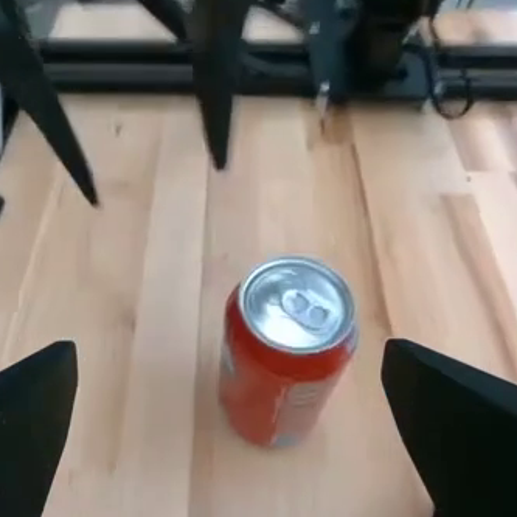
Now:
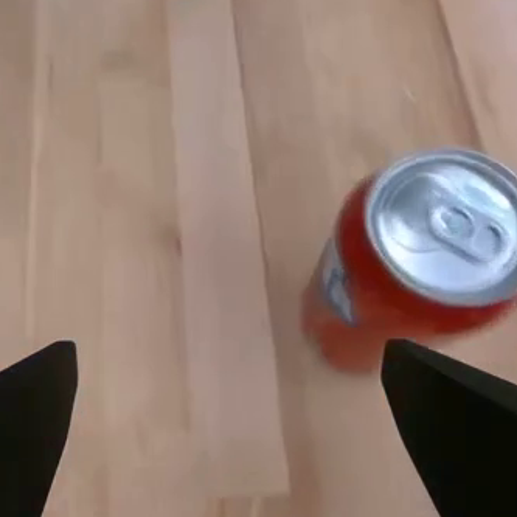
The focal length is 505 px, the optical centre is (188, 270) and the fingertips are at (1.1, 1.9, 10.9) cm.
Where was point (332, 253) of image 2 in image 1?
[225, 330]
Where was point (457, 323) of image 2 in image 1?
[304, 375]
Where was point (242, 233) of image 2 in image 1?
[185, 326]
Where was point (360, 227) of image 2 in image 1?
[237, 305]
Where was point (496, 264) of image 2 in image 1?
[324, 330]
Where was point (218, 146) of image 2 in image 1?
[178, 259]
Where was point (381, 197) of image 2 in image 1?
[250, 286]
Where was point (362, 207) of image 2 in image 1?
[238, 292]
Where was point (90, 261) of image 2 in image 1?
[61, 329]
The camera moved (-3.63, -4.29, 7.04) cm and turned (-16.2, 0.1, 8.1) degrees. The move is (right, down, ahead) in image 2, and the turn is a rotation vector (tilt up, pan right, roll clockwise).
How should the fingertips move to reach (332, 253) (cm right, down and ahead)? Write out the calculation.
Match in image 1: (225, 330)
Lens distortion: small
Corrected for the turn = (225, 330) rotated by (16.2, -0.1, -8.1) degrees = (222, 181)
Parallax in x = 222 - 332 = -110 px
Pixels from centre = 222 - 188 = 34 px
Depth = (focal length * move right - pixels from centre * move ahead) / parallax = (505 * (-3.63) - 34 * 7.04) / (-110) = (-1833.15 - 239.36) / (-110) = -2072.51 / (-110) = 18.8 cm
Right of the camera = (x - centre x) * depth / focal length = (332 - 188) * 18.8 / 505 = 5.4 cm
Down from the camera = (y - centre y) * depth / focal length = (253 - 270) * 18.8 / 505 = -0.6 cm
From the fingertips = (right, down, depth) - fingertips = (5.4, -0.6, 18.8) - (1.1, 1.9, 10.9) = (4.3, -2.5, 7.9) cm
Between the fingers? no
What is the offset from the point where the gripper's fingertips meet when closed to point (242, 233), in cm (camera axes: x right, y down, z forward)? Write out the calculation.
Match in image 1: (185, 326)
Lens distortion: small
Corrected for the turn = (185, 326) rotated by (16.2, -0.1, -8.1) degrees = (182, 183)
Parallax in x = 182 - 242 = -60 px
Pixels from centre = 182 - 188 = -6 px
Depth = (focal length * move right - pixels from centre * move ahead) / parallax = (505 * (-3.63) - (-6) * 7.04) / (-60) = (-1833.15 - (-42.24)) / (-60) = -1790.91 / (-60) = 29.8 cm
Right of the camera = (x - centre x) * depth / focal length = (242 - 188) * 29.8 / 505 = 3.2 cm
Down from the camera = (y - centre y) * depth / focal length = (233 - 270) * 29.8 / 505 = -2.2 cm
From the fingertips = (right, down, depth) - fingertips = (3.2, -2.2, 29.8) - (1.1, 1.9, 10.9) = (2.1, -4.1, 18.9) cm
Between the fingers? no
